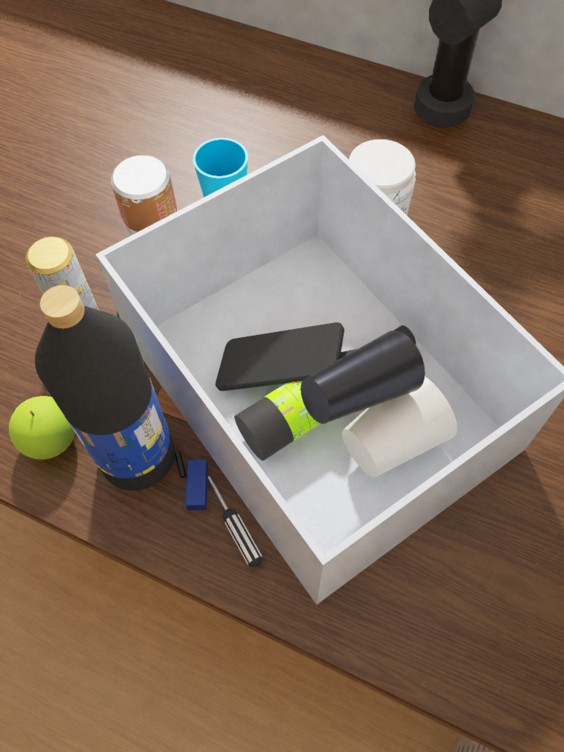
Find the distance between the phone located at (279,356) and the camera. Reply in plain English.

Roughly 823 mm from the viewpoint.

Find the distance between the spot at pixel (418,275) and the camera. Reply in plain English.

Roughly 797 mm from the viewpoint.

Find the distance between the bottle located at (103,390) and the camera. Reply in plain English.

Roughly 594 mm from the viewpoint.

Find the distance between the cup located at (399,429) and the camera. Reply in plain English.

Roughly 741 mm from the viewpoint.

Find the distance between the spot at pixel (270,513) and the camera. Reply in plain English.

Roughly 674 mm from the viewpoint.

Find the distance between the spot at pixel (457,447) and the camera. Reply in plain English.

Roughly 814 mm from the viewpoint.

Give the depth of the spot at pixel (62,494) relative to the camera. Reply in plain English.

795 mm or so.

